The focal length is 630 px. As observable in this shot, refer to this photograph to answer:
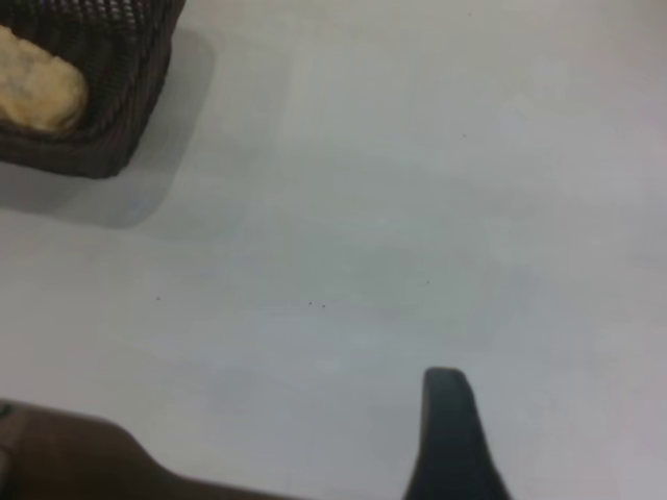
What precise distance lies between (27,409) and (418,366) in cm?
25.5

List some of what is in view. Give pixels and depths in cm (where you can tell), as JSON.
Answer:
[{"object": "basket", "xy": [94, 116]}, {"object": "bread", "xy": [36, 88], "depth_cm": 45.3}]

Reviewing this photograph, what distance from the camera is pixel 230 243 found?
467 mm

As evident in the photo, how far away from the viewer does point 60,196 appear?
478mm

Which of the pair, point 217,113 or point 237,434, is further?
point 217,113

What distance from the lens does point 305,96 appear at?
530 mm

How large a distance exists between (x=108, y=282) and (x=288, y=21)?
11.10 inches

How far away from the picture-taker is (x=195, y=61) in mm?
541

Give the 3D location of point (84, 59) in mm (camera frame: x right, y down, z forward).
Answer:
(-199, -160, 523)

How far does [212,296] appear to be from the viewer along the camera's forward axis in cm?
44.8

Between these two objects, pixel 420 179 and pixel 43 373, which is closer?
pixel 43 373

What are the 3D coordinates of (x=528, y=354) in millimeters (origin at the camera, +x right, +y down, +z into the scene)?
(138, 69, 440)

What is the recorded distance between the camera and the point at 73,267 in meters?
0.454

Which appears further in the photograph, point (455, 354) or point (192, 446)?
point (455, 354)

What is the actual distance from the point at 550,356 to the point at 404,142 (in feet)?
0.657

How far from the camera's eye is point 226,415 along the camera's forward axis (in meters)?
0.412

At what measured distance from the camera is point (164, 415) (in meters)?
0.411

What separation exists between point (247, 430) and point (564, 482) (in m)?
0.203
